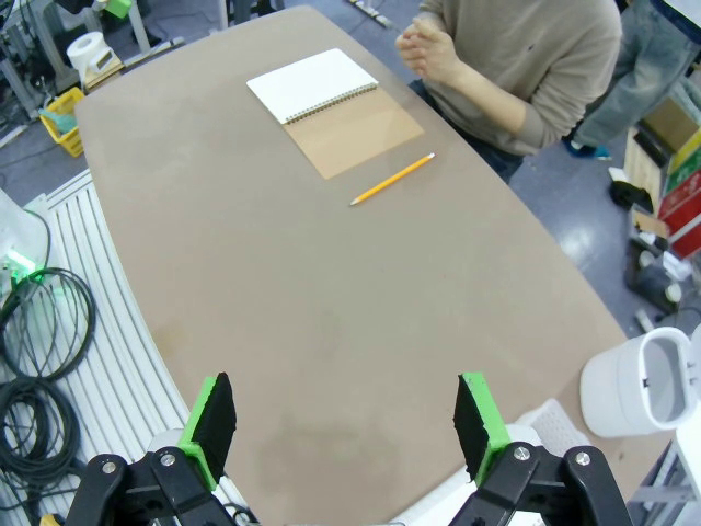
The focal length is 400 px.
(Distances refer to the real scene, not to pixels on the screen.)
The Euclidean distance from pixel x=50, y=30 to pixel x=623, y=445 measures 122.4 inches.
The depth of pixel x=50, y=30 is 63.5 inches.
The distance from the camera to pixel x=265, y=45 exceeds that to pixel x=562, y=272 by 6.6 inches.
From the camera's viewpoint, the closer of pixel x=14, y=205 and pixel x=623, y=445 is pixel x=623, y=445.
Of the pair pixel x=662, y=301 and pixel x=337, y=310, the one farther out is pixel x=662, y=301.
